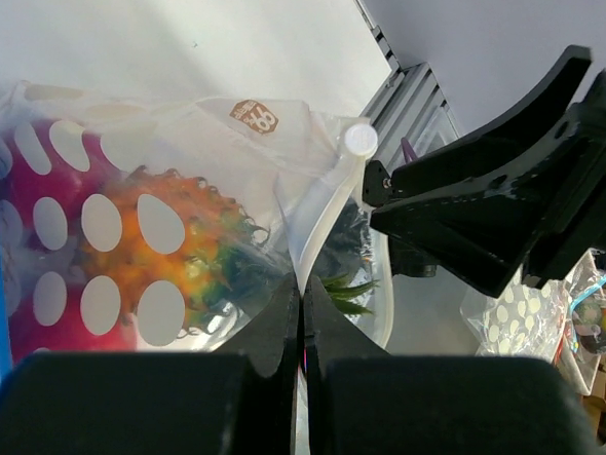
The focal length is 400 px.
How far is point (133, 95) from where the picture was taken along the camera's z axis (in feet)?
1.119

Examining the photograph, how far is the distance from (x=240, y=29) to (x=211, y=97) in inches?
3.32

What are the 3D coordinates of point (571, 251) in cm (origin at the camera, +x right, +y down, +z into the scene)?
(12.5, 1.1, 18.2)

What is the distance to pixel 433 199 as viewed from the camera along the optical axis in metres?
0.204

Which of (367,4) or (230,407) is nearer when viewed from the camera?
(230,407)

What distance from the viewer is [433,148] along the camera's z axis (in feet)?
2.071

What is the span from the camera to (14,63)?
28.9cm

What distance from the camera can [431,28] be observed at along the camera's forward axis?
1.877ft

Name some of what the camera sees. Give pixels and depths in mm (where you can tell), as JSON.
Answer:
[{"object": "white zipper strip", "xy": [324, 211]}, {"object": "orange pineapple", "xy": [123, 256], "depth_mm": 234}]

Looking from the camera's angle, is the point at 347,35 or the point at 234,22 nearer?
the point at 234,22

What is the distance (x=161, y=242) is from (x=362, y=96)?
1.265ft

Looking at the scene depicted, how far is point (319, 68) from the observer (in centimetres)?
48.2

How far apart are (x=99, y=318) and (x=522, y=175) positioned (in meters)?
0.228

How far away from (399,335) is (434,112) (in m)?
0.352

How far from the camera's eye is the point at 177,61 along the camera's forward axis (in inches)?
14.47

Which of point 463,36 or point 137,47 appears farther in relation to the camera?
point 463,36

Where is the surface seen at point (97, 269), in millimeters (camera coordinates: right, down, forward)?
(-120, 24, 233)

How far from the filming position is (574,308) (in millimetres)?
964
